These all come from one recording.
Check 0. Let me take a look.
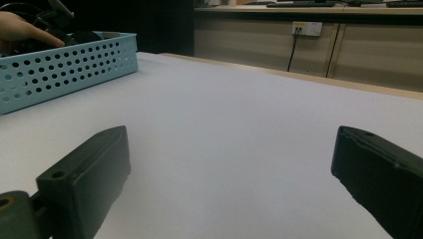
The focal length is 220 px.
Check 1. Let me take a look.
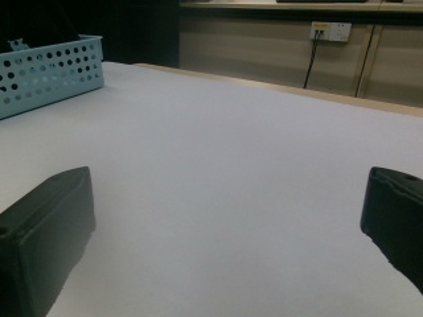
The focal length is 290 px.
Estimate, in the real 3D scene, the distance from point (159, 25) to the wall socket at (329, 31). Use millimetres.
Around 771mm, point to point.
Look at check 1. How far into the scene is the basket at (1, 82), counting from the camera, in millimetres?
364mm.
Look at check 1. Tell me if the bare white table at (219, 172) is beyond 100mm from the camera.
yes
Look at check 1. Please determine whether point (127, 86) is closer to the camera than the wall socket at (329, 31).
yes
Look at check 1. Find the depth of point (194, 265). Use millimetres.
I'd say 185mm.
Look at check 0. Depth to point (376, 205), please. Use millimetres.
The camera is 72mm from point (376, 205).
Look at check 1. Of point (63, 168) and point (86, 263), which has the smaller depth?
It looks like point (86, 263) is nearer.
